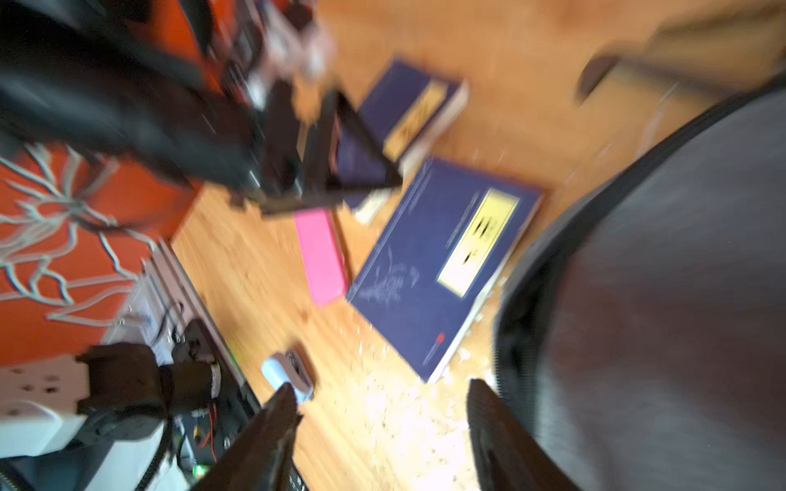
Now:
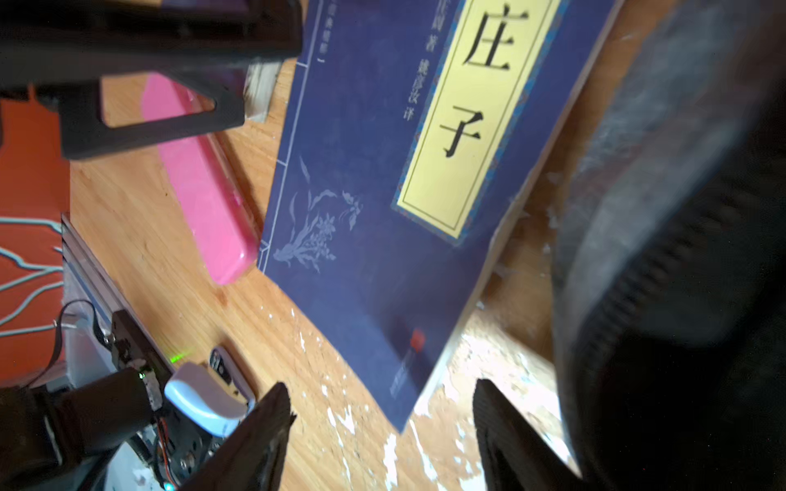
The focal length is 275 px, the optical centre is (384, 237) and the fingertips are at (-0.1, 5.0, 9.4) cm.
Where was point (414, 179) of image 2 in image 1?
[446, 270]
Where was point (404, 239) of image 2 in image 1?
[437, 295]
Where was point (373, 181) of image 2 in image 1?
[427, 267]
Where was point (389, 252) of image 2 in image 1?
[430, 299]
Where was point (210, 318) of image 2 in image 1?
[289, 330]
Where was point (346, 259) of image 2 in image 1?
[406, 301]
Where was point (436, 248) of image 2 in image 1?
[452, 300]
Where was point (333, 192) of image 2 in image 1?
[405, 268]
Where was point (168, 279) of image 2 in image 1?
[260, 300]
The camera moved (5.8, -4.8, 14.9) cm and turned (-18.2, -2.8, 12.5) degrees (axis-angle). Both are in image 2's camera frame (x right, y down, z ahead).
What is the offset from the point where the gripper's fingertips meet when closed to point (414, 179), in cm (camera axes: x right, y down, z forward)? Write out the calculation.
Match in image 1: (446, 270)
Lens distortion: small
With the camera's turn undone = (446, 270) rotated by (18.2, 2.8, -12.5) degrees = (458, 166)
Parallax in x = 458 - 414 = 44 px
Pixels from centre = 458 - 384 = 74 px
Depth = (focal length × move right - pixels from centre × move ahead) / parallax = (275 × 5.8 - 74 × 14.9) / 44 = (1595 - 1102.6) / 44 = 492.4 / 44 = 11.2 cm
Right of the camera ≈ 1.2 cm
Down from the camera ≈ -2.2 cm
Offset = (right, down, depth) - fingertips = (1.2, -2.2, 11.2) - (-0.1, 5.0, 9.4) = (1.3, -7.2, 1.8) cm
Between the fingers? no
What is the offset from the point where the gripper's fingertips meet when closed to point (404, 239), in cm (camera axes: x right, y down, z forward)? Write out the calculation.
Match in image 1: (437, 295)
Lens distortion: small
With the camera's turn undone = (437, 295) rotated by (18.2, 2.8, -12.5) degrees = (452, 193)
Parallax in x = 452 - 404 = 48 px
Pixels from centre = 452 - 384 = 68 px
Depth = (focal length × move right - pixels from centre × move ahead) / parallax = (275 × 5.8 - 68 × 14.9) / 48 = (1595 - 1013.2) / 48 = 581.8 / 48 = 12.1 cm
Right of the camera = (x - centre x) × depth / focal length = (404 - 384) × 12.1 / 275 = 0.9 cm
Down from the camera = (y - centre y) × depth / focal length = (239 - 237) × 12.1 / 275 = 0.1 cm
Offset = (right, down, depth) - fingertips = (0.9, 0.1, 12.1) - (-0.1, 5.0, 9.4) = (1.0, -4.9, 2.7) cm
Between the fingers? no
